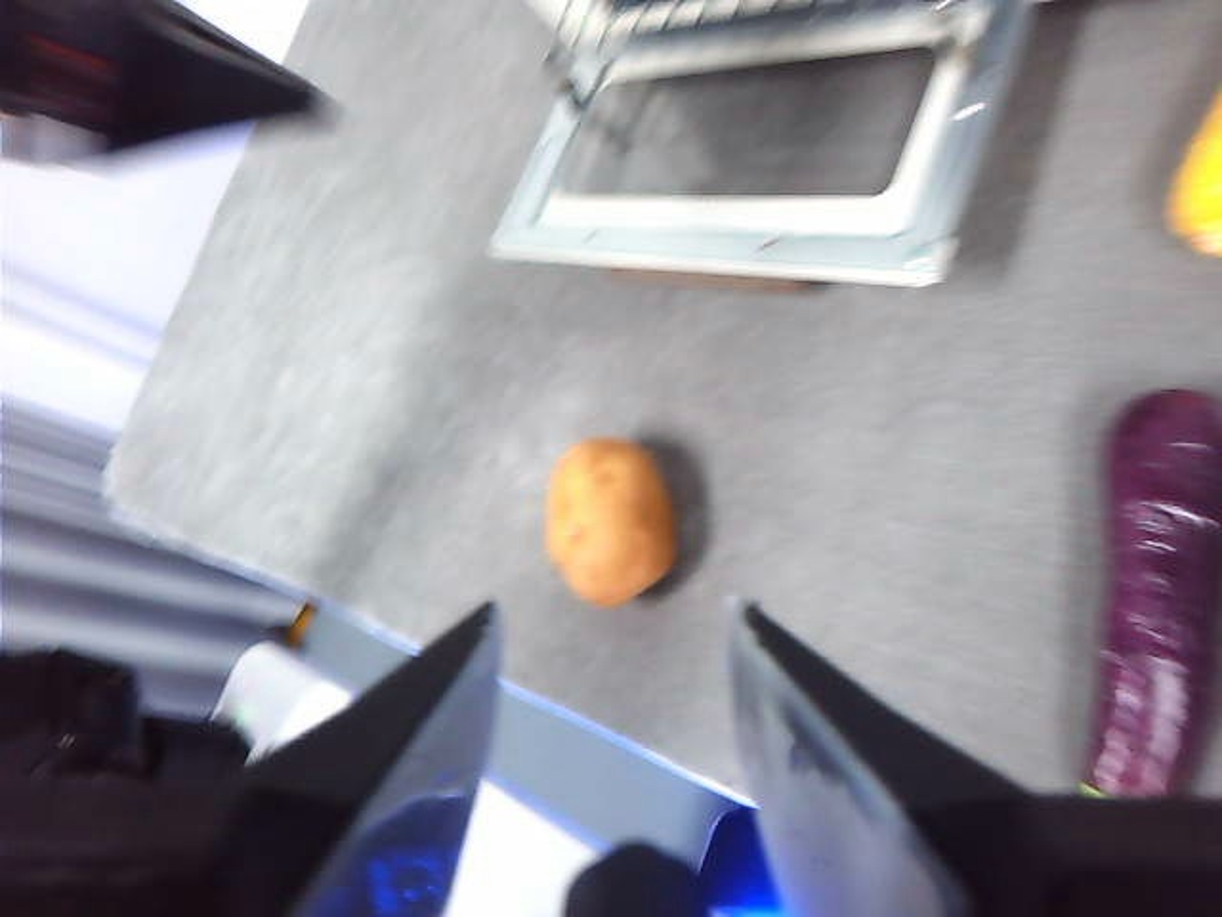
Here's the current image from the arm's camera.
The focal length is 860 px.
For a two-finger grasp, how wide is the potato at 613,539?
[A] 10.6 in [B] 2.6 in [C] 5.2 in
[B]
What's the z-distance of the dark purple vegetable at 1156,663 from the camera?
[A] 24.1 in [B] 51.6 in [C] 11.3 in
[C]
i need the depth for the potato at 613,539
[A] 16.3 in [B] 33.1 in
[A]
